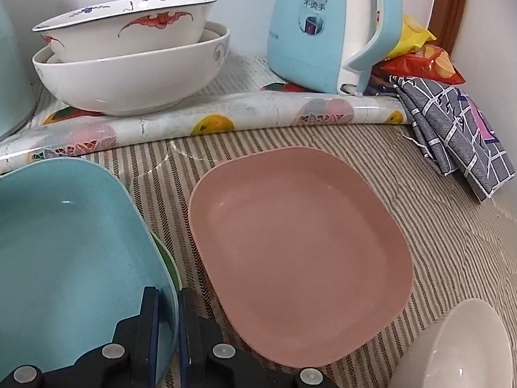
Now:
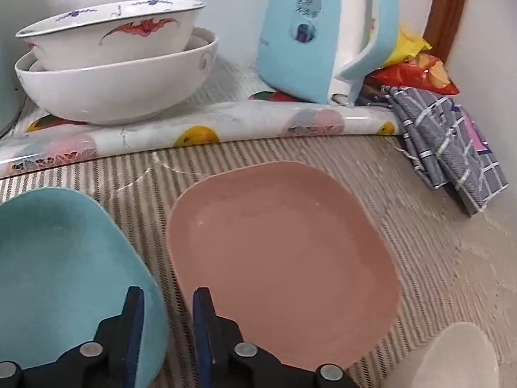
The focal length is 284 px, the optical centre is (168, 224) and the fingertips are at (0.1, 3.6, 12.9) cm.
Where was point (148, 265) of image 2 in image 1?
[170, 247]
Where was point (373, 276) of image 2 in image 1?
[385, 257]
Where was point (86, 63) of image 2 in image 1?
[102, 54]
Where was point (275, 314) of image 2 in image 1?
[294, 294]
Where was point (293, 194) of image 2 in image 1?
[308, 178]
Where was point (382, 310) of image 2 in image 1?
[395, 291]
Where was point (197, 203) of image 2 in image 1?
[216, 187]
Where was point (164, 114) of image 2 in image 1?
[180, 104]
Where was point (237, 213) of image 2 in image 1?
[255, 197]
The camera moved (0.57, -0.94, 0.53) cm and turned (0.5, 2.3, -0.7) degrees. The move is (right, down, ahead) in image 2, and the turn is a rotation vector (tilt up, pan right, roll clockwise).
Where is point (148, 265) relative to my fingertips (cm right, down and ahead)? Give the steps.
Match in image 1: (170, 247)
Lens distortion: small
With the camera's turn undone = (170, 247) rotated by (-0.5, -2.3, 0.7) degrees = (158, 249)
Parallax in y = 249 - 265 = -16 px
Pixels from centre = 249 - 224 = 25 px
Depth = (focal length * move down - pixels from centre * move ahead) / parallax = (284 * (-0.94) - 25 * 0.53) / (-16) = (-266.96 - 13.25) / (-16) = -280.21 / (-16) = 17.5 cm
Right of the camera = (x - centre x) * depth / focal length = (148 - 168) * 17.5 / 284 = -1.2 cm
Down from the camera = (y - centre y) * depth / focal length = (265 - 224) * 17.5 / 284 = 2.5 cm
From the fingertips = (right, down, depth) - fingertips = (-1.2, 2.5, 17.5) - (0.1, 3.6, 12.9) = (-1.3, -1.1, 4.6) cm
Between the fingers? no
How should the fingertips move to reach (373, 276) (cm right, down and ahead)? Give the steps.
Match in image 1: (385, 257)
Lens distortion: too large to triangulate
Depth by eye ~ 15.5 cm
Right of the camera ~ 14.1 cm
Down from the camera ~ 3.6 cm
From the fingertips = (right, down, depth) - fingertips = (14.1, 3.6, 15.5) - (0.1, 3.6, 12.9) = (14.0, 0.0, 2.6) cm
Between the fingers? no
